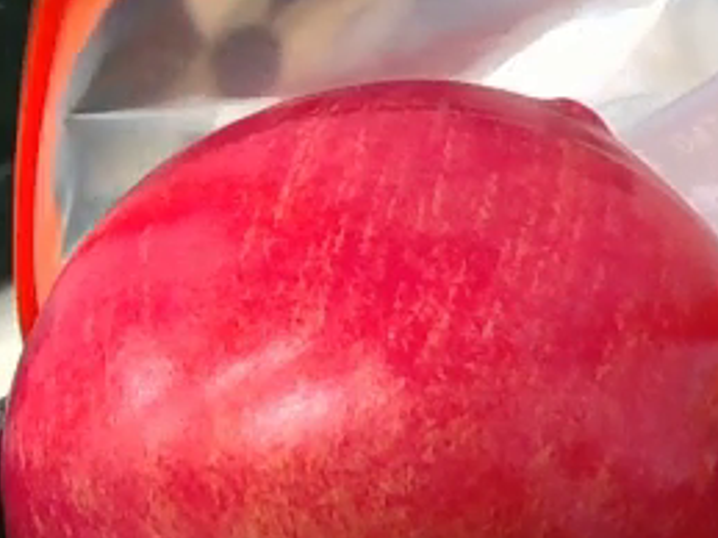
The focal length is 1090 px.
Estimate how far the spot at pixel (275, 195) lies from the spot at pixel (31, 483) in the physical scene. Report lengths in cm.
~3.2cm.
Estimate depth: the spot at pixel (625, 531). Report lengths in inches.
~3.3in.
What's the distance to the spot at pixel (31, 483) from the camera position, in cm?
~9.5cm.
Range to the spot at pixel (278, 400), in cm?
~8.3cm.
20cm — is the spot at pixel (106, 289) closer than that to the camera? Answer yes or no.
Yes.
